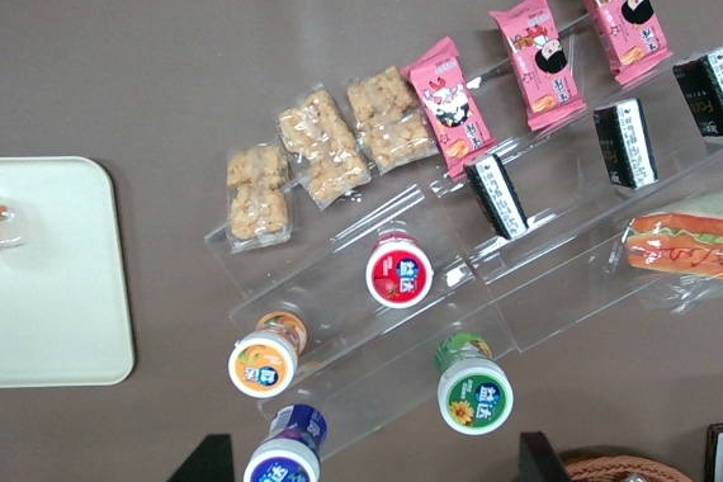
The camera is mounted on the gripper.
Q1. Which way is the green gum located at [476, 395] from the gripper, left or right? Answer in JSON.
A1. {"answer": "right"}

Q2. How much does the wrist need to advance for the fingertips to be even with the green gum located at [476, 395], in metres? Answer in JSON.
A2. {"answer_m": 0.194}

